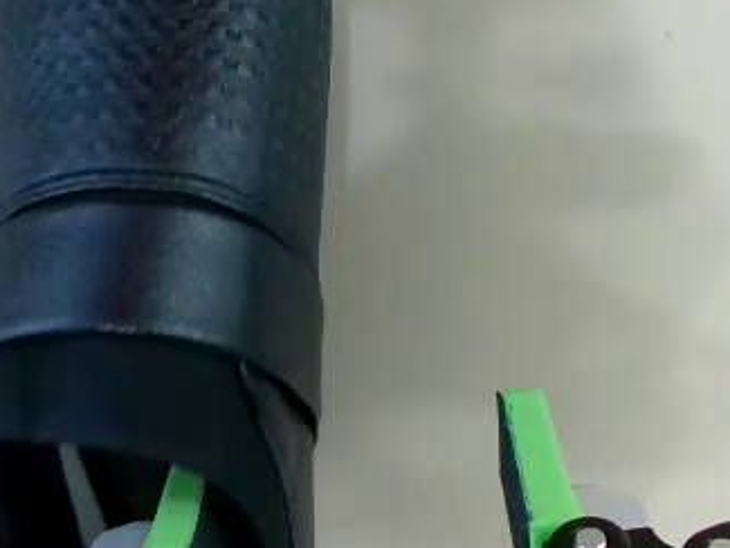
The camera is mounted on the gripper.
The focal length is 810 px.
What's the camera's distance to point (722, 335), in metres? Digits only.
0.233
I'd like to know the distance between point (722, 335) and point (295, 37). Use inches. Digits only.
6.3
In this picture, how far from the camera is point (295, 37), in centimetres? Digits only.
15.2
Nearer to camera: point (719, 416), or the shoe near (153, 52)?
shoe near (153, 52)
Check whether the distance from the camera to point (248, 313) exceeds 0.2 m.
no
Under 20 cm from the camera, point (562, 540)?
yes
